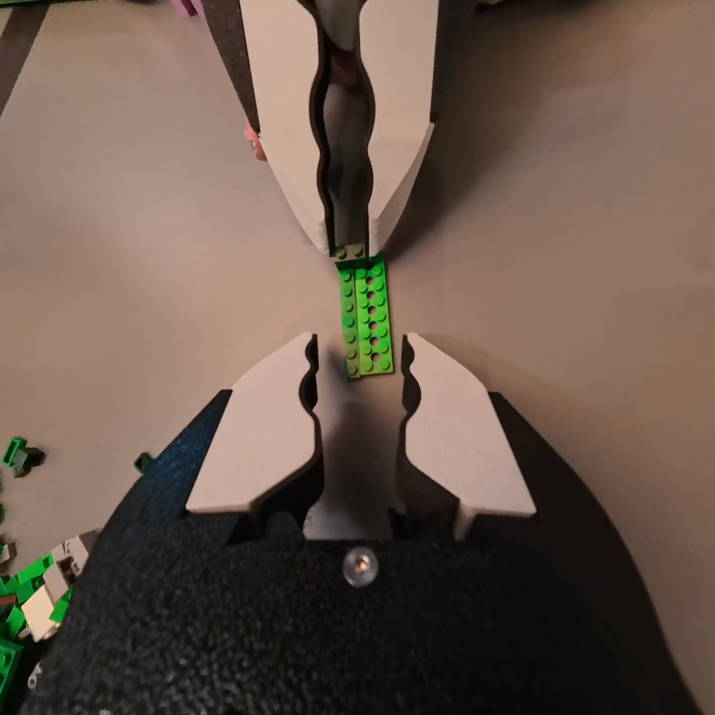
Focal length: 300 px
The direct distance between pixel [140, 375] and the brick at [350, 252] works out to 141 mm.
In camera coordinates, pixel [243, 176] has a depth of 188 mm.
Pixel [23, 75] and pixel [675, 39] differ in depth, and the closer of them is pixel [675, 39].
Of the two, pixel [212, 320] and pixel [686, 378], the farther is pixel [212, 320].
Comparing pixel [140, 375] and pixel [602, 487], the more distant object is pixel [140, 375].
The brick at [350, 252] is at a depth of 147 mm.
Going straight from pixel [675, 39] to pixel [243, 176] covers 235 mm.
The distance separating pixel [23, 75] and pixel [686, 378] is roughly 505 mm.
